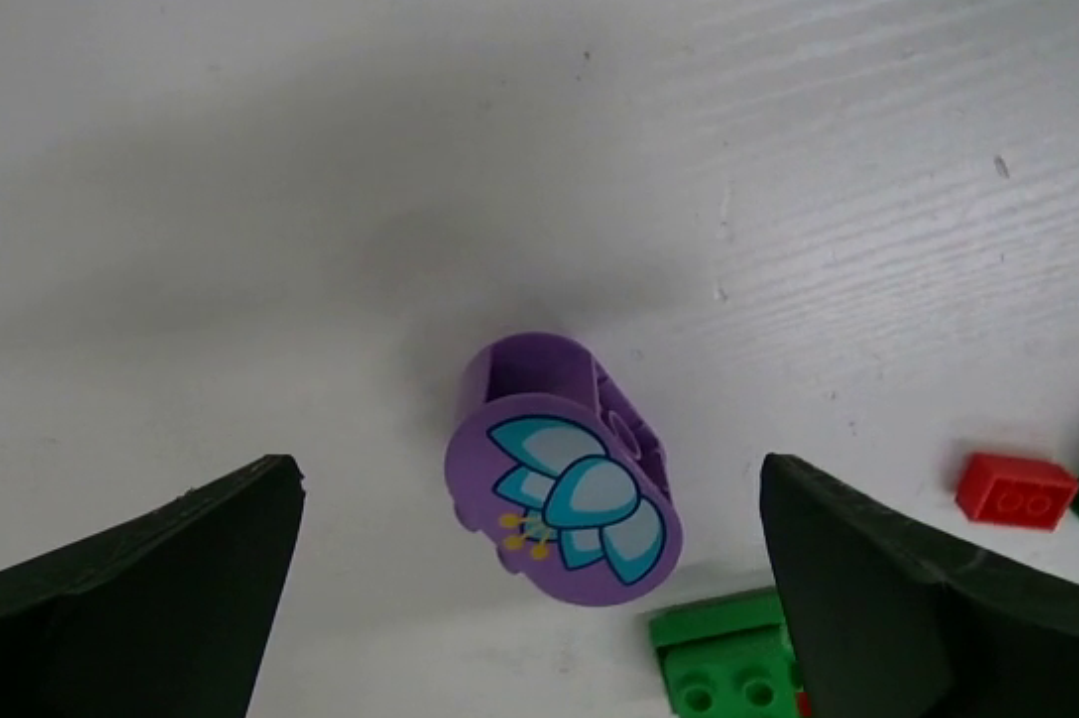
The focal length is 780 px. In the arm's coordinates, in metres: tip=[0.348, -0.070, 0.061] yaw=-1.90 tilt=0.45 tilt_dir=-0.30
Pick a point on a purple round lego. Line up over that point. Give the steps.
Purple round lego: pixel (556, 473)
Going straight down, the gripper lands at: (528, 431)
Gap right in the picture ≈ 0.006 m
Gap up in the picture ≈ -0.011 m
Picture right, in the arm's axes = (cos(yaw), sin(yaw)) = (cos(-1.90), sin(-1.90)) = (-0.323, -0.946)
Picture up, in the arm's axes = (-sin(yaw), cos(yaw)) = (0.946, -0.323)
Move = gap right × picture right + gap up × picture up = 0.006 × (-0.323, -0.946) + (-0.011) × (0.946, -0.323) = (-0.012, -0.002) m
New position = tip + move = (0.348, -0.070) + (-0.012, -0.002) = (0.336, -0.072) m
Length of the move = √((-0.012)² + (-0.002)²) = 0.012 m
Lined up before moving (within 0.02 m)? 0.012 < 0.02, so yes
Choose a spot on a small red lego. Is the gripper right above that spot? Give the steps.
Small red lego: pixel (1014, 492)
Going straight down, the gripper lands at: (528, 431)
Gap right in the picture ≈ 0.123 m
Gap up in the picture ≈ -0.031 m
Picture right, in the arm's axes = (cos(yaw), sin(yaw)) = (cos(-1.90), sin(-1.90)) = (-0.323, -0.946)
Picture up, in the arm's axes = (-sin(yaw), cos(yaw)) = (0.946, -0.323)
Move = gap right × picture right + gap up × picture up = 0.123 × (-0.323, -0.946) + (-0.031) × (0.946, -0.323) = (-0.069, -0.106) m
New position = tip + move = (0.348, -0.070) + (-0.069, -0.106) = (0.279, -0.176) m
Length of the move = √((-0.069)² + (-0.106)²) = 0.126 m
Lined up (within 0.02 m)? 0.126 ≥ 0.02, so no
